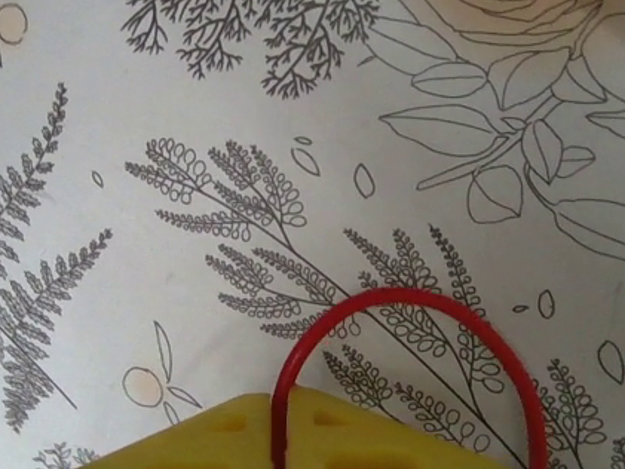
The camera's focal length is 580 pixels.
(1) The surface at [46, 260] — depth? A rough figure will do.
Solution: 110 millimetres.
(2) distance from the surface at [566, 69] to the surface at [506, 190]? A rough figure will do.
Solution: 20 millimetres.
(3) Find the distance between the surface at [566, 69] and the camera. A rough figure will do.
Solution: 88 millimetres.
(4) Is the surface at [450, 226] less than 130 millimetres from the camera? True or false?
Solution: True.
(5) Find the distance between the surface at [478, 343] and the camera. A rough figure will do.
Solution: 98 millimetres.
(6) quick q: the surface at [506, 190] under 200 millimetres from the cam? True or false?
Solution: True.
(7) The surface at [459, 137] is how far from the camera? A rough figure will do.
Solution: 92 millimetres.
